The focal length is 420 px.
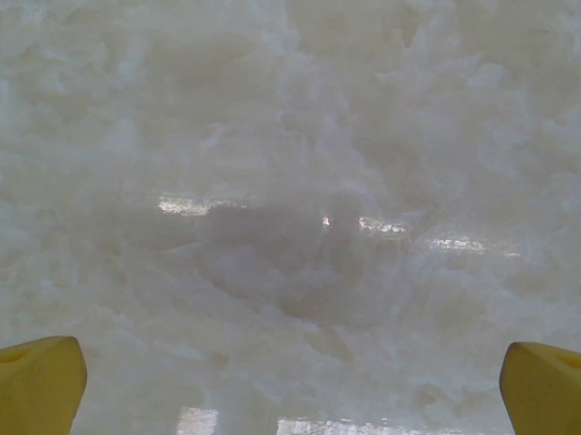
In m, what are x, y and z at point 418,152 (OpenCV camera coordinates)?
(0.071, -0.036, 0.232)

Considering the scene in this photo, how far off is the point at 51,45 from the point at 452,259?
249mm

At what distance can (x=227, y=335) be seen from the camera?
0.786ft

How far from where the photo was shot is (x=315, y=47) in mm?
225

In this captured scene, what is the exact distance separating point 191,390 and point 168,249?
0.082m

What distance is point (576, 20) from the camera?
22.6cm

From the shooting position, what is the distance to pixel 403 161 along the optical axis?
0.761 ft

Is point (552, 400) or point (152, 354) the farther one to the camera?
point (152, 354)

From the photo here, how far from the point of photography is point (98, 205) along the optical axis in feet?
0.758

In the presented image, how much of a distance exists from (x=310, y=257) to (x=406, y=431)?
4.62 inches

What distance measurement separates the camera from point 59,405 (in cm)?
8.7

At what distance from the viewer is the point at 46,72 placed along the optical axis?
0.733 ft

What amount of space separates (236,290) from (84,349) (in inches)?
3.66

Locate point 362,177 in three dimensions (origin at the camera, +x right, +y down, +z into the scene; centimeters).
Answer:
(4.0, -2.2, 23.2)

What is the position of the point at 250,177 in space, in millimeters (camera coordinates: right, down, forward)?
(-22, -22, 231)

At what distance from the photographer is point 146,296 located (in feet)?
0.776

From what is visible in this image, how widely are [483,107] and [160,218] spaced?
0.188m

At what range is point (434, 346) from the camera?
24.2 centimetres

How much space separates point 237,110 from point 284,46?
0.141 feet
